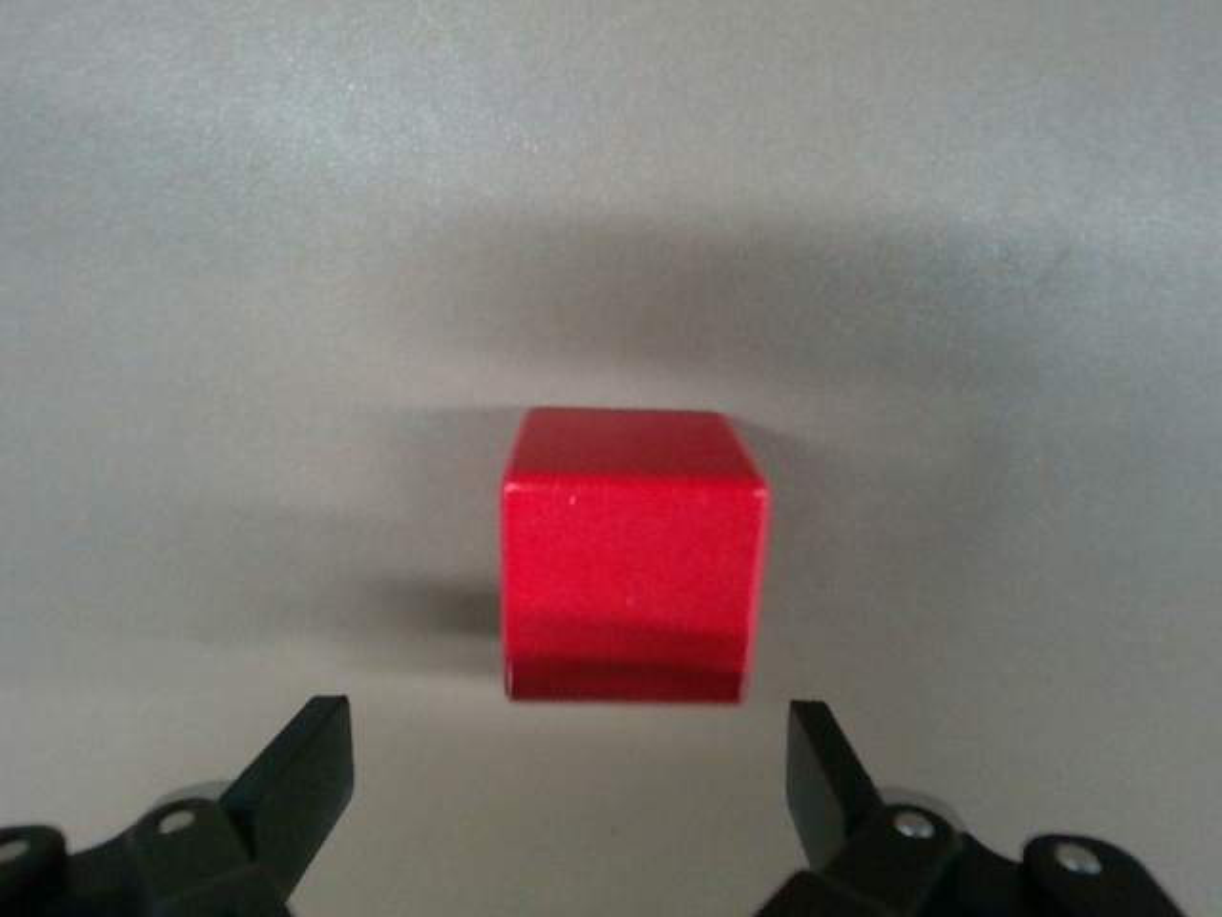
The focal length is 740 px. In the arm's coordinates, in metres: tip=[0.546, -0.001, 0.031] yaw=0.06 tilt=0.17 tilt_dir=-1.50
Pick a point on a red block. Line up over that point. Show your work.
Red block: pixel (634, 511)
Where the gripper would land: (578, 657)
Offset right in the image ~ 0.015 m
Offset up in the image ~ 0.059 m
Image right, in the arm's axes = (cos(yaw), sin(yaw)) = (cos(0.06), sin(0.06)) = (0.998, 0.060)
Image up, in the arm's axes = (-sin(yaw), cos(yaw)) = (-0.060, 0.998)
Move = offset right * image right + offset up * image up = 0.015 * (0.998, 0.060) + 0.059 * (-0.060, 0.998) = (0.011, 0.060) m
Goal = tip + move = (0.546, -0.001) + (0.011, 0.060) = (0.557, 0.059) m
Distance to move = sqrt(0.011**2 + 0.060**2) = 0.061 m
Already lined up (within 0.02 m)? 0.061 >= 0.02, so no
